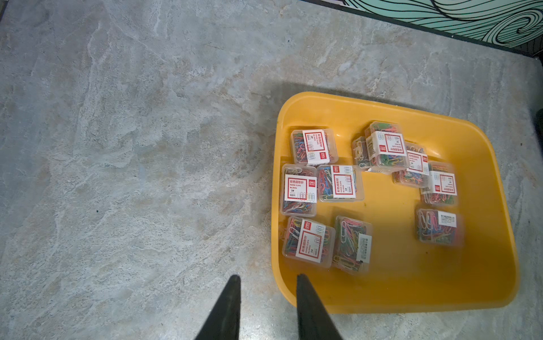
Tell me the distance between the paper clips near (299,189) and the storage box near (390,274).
20.0 cm
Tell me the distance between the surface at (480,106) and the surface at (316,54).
37.2 cm
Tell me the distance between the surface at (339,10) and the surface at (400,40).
14.4 cm
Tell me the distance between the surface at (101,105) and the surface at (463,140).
56.7 cm
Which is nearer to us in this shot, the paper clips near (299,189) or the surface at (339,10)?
The paper clips near (299,189)
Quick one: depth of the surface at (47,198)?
23.4 cm
